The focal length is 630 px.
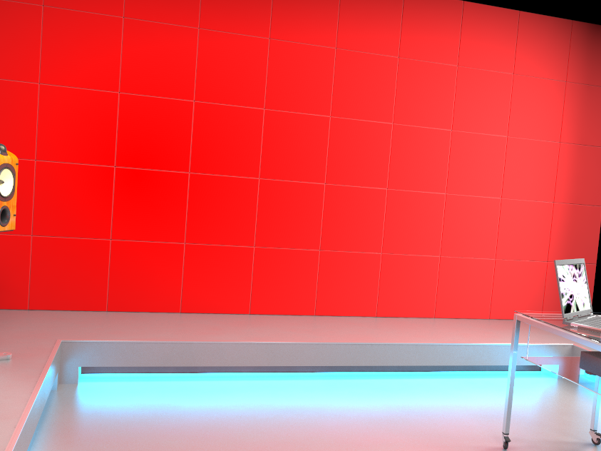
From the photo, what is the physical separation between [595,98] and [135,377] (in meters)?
4.25

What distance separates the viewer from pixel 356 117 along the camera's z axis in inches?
187

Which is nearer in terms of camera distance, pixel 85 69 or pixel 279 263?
pixel 85 69

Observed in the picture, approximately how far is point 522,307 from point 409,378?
5.17 ft

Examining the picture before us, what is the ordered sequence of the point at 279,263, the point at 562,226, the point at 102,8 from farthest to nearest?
the point at 562,226 > the point at 279,263 > the point at 102,8

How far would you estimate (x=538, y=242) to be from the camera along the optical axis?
5227 mm

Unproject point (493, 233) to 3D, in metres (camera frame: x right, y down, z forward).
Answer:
(1.58, 0.07, 5.11)

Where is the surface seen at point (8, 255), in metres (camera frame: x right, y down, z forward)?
(-1.92, 0.20, 4.22)

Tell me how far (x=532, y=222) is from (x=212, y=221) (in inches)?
104

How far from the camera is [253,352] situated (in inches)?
152

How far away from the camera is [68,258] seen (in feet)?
14.2

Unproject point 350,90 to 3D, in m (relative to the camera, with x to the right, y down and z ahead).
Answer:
(0.37, -1.00, 4.72)

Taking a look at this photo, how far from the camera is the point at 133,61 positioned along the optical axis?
432 centimetres

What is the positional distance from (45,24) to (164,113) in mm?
921

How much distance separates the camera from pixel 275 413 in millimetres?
3372

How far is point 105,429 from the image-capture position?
3012 millimetres

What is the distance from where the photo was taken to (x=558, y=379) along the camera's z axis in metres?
4.41

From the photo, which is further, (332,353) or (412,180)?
(412,180)

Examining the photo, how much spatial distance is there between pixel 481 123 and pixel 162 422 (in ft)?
11.0

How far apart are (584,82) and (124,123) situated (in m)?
3.70

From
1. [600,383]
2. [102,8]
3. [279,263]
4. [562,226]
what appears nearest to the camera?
[600,383]

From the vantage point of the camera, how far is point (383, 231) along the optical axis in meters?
4.87

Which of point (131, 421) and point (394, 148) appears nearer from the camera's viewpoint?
point (131, 421)
